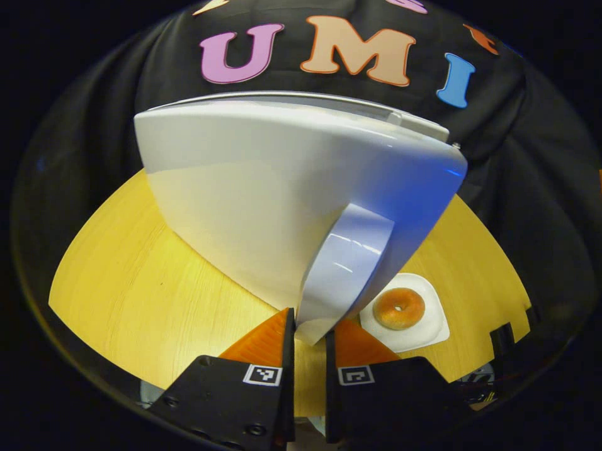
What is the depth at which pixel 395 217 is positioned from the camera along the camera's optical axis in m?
0.08

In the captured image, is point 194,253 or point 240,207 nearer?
point 240,207

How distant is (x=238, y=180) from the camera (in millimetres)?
111

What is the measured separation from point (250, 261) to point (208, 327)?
0.14 m

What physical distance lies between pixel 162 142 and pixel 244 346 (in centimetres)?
19.4

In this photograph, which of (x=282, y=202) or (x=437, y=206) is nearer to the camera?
(x=437, y=206)

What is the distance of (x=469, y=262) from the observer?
31.3 centimetres

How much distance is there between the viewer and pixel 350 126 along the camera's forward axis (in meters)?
0.06

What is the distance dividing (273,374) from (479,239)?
1.870 ft

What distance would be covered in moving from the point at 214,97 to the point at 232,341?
32.3cm

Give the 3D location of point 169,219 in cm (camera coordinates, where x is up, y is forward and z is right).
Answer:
(1.2, 25.3, -19.6)

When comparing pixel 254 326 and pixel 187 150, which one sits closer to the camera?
pixel 187 150

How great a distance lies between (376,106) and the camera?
18.0cm

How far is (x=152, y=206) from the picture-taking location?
39.3 cm

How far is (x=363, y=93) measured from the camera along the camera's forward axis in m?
0.49

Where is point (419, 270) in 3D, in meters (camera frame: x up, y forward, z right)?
(-0.090, 0.303, 0.209)

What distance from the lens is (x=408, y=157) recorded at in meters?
0.06
